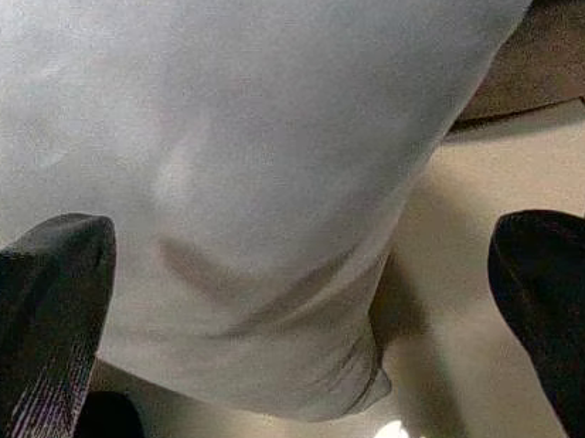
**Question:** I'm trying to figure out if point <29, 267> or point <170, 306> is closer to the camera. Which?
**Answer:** point <29, 267>

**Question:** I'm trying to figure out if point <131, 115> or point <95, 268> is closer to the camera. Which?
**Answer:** point <95, 268>

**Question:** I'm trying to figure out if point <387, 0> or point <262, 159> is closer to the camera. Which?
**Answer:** point <387, 0>

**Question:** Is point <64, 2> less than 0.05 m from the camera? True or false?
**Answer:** False

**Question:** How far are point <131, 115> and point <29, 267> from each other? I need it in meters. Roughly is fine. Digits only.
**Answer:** 0.05

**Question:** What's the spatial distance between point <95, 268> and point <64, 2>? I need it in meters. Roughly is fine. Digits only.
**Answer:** 0.06

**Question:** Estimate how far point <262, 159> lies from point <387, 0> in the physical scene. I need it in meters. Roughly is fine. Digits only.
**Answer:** 0.04

